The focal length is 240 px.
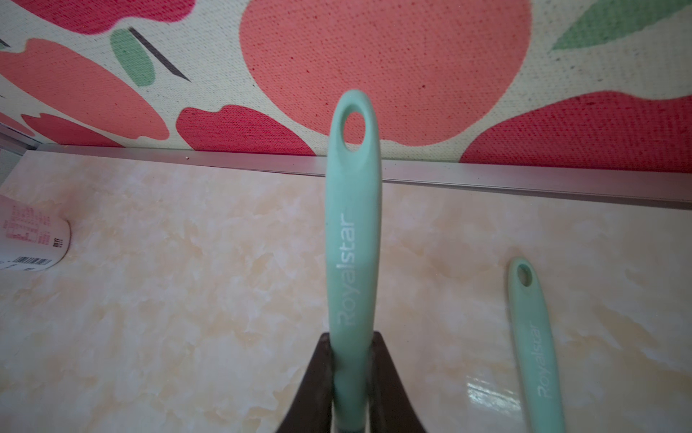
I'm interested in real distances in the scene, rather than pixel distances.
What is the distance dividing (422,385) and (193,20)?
0.270m

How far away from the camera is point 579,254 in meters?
0.157

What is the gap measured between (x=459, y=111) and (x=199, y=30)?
0.192 metres

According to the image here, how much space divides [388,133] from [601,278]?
17.1cm

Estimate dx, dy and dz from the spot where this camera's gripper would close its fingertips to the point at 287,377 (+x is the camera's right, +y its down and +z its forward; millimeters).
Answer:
(-45, 64, 82)

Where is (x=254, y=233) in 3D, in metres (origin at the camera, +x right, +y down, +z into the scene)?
(-0.088, 0.021, 0.229)

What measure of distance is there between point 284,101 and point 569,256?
23.6cm

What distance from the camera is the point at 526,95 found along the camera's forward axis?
0.157 metres

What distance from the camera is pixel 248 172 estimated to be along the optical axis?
10.14 inches

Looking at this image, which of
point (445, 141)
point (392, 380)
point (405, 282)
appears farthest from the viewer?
point (445, 141)

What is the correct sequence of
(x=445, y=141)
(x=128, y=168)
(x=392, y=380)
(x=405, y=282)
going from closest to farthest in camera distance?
(x=392, y=380), (x=405, y=282), (x=445, y=141), (x=128, y=168)

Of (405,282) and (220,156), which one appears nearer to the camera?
(405,282)

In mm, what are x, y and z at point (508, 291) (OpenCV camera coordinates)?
(106, 51, 160)

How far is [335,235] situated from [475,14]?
13.8 cm

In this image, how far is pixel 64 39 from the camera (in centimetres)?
20.4

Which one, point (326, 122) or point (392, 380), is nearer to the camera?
point (392, 380)

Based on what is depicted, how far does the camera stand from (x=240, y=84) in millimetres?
204

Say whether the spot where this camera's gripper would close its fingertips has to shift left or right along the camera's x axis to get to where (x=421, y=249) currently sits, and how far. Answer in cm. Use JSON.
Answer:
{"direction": "right", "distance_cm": 5.5}

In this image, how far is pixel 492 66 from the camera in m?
0.146

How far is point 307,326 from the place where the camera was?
0.186 m

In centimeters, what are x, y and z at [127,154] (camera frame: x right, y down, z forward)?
(-31.1, -7.0, 34.0)

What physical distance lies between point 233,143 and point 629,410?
371 mm

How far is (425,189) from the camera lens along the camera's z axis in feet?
0.653

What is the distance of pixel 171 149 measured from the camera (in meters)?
0.340

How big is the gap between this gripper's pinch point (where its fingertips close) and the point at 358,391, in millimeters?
28

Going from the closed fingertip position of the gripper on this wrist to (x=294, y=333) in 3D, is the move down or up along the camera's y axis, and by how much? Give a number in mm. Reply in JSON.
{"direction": "down", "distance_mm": 39}
